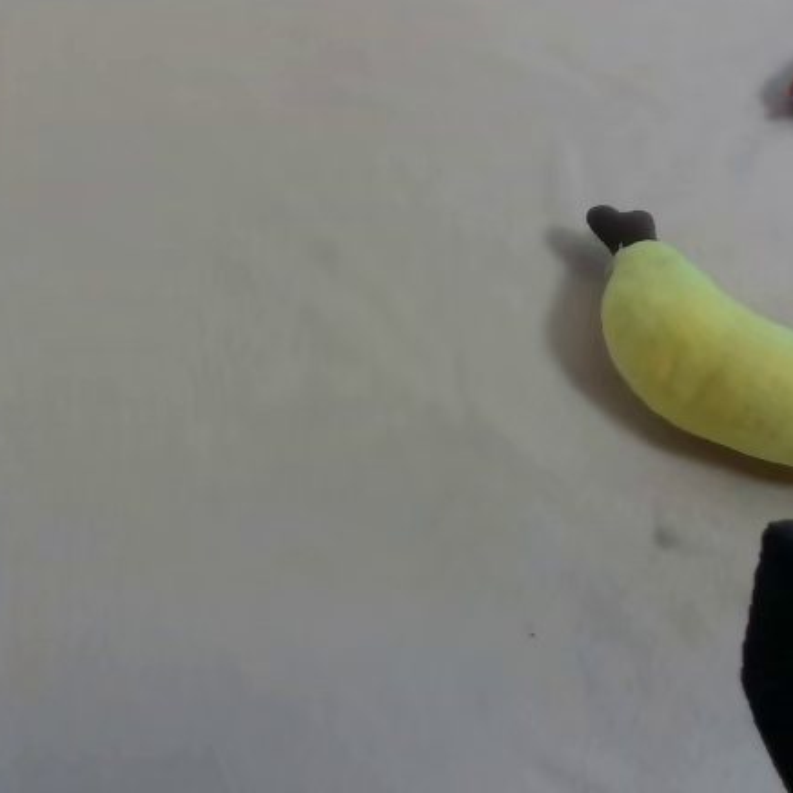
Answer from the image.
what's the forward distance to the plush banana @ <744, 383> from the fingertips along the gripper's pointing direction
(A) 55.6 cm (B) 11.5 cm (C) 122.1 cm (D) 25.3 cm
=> D
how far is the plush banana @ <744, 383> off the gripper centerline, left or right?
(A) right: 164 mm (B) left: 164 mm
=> A
